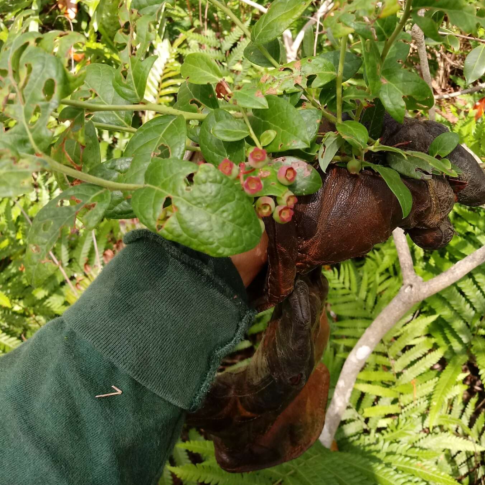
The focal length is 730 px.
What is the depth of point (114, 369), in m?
0.46
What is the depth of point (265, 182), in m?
0.41
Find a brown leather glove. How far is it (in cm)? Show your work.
Pixel: (369, 213)
Edge pixels: (250, 290), (472, 158)
Apparent size = sqrt((472 - 250)^2 + (290 - 158)^2) = 258 px
Real size: about 17.7 cm
Distance from the camera = focal length * real size / apparent size = 730 * 17.7 / 258 = 50.1 cm
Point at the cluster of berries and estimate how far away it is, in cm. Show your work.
Pixel: (256, 184)
Edge pixels: (228, 159), (293, 213)
Apparent size = sqrt((293 - 228)^2 + (213 - 159)^2) = 85 px
Real size: about 4.7 cm
Distance from the camera = focal length * real size / apparent size = 730 * 4.7 / 85 = 40.4 cm
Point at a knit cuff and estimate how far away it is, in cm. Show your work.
Pixel: (164, 315)
Edge pixels: (95, 280), (231, 349)
Apparent size = sqrt((231 - 95)^2 + (349 - 280)^2) = 153 px
Real size: about 10.2 cm
Distance from the camera = focal length * real size / apparent size = 730 * 10.2 / 153 = 48.7 cm
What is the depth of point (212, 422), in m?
0.61
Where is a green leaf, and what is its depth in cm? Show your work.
Pixel: (197, 208)
Edge pixels: (145, 183), (258, 237)
Apparent size = sqrt((258 - 145)^2 + (237 - 183)^2) = 125 px
Real size: about 6.2 cm
Distance from the camera = focal length * real size / apparent size = 730 * 6.2 / 125 = 36.2 cm
